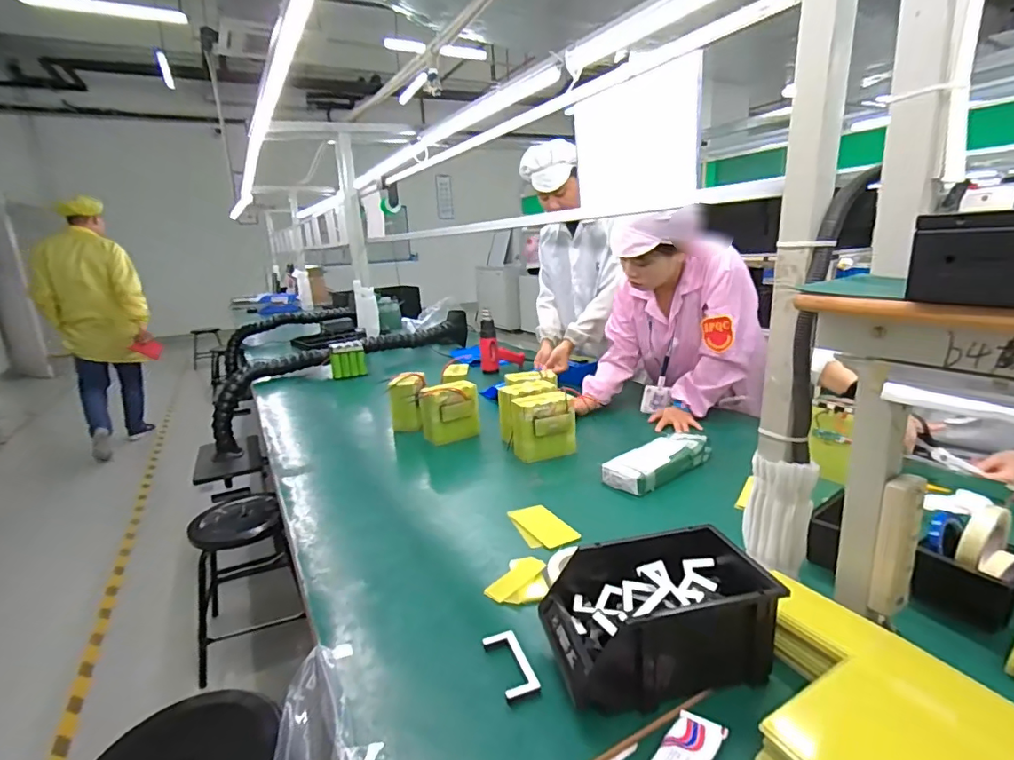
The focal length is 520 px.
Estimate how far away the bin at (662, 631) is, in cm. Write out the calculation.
Opposite edges: (538, 616), (777, 616)
Physical span: about 29.8 cm
Span in the image = 777 - 538 = 239 px
Distance = focal length * physical span / span in the image = 520 * 29.8 / 239 = 64.8 cm
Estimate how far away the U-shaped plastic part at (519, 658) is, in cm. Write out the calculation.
Opposite edges: (497, 633), (525, 698)
Physical span: about 8.7 cm
Span in the image = sqrt((525 - 497)^2 + (698 - 633)^2) = 71 px
Distance = focal length * physical span / span in the image = 520 * 8.7 / 71 = 63.7 cm
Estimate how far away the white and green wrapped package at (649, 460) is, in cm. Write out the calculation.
Opposite edges: (605, 485), (706, 437)
Physical span: about 24.9 cm
Span in the image = sqrt((706 - 605)^2 + (485 - 437)^2) = 112 px
Distance = focal length * physical span / span in the image = 520 * 24.9 / 112 = 115.6 cm
